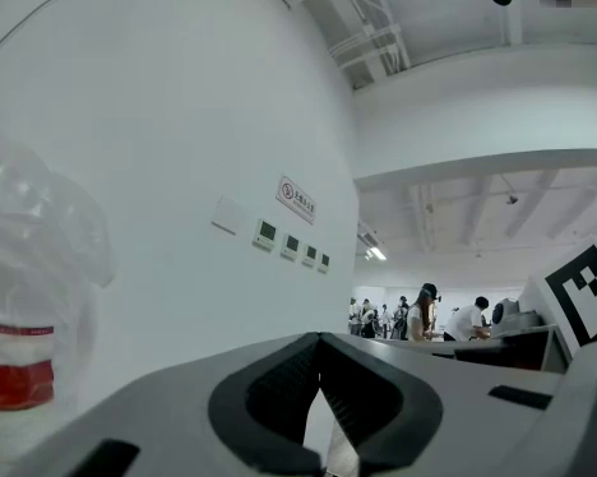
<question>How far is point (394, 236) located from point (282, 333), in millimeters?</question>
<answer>4457 millimeters</answer>
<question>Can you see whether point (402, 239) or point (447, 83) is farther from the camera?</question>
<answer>point (402, 239)</answer>
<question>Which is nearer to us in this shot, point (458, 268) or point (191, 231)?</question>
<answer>point (191, 231)</answer>
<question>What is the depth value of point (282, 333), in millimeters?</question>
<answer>663 millimeters</answer>
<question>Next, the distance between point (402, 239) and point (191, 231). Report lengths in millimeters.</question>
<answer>4826 millimeters</answer>
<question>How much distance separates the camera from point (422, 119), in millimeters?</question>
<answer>1135 millimeters</answer>
